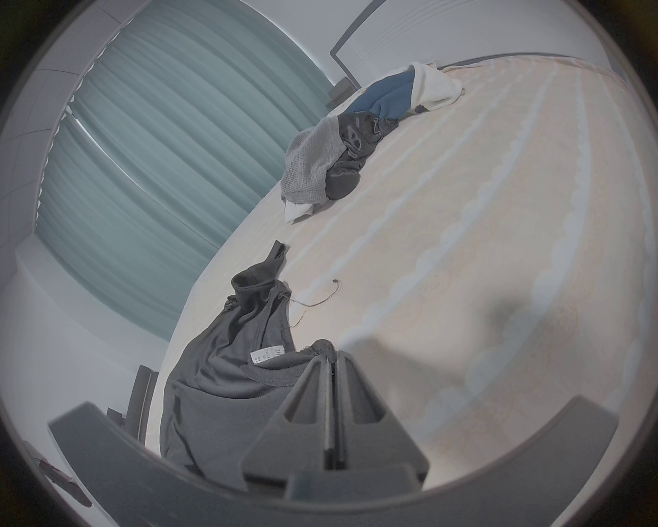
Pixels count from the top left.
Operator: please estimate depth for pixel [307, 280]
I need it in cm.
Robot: 20.7 cm
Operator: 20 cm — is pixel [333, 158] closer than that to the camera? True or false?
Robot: false
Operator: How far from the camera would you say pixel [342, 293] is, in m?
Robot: 0.160 m
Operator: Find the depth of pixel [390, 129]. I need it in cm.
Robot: 33.4 cm
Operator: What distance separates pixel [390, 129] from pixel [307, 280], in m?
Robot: 0.386 m
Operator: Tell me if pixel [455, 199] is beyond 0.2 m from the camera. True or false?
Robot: false
